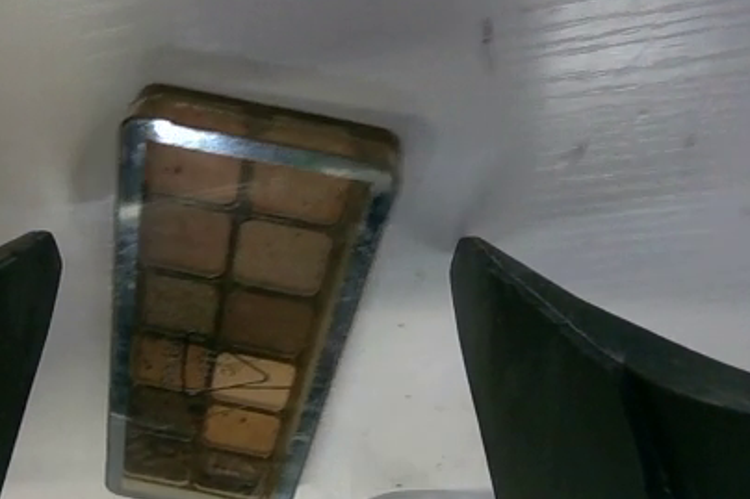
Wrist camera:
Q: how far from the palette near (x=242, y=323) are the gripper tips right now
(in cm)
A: 2.3
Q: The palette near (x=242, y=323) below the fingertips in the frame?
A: yes
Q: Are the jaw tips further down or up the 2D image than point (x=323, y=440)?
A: up
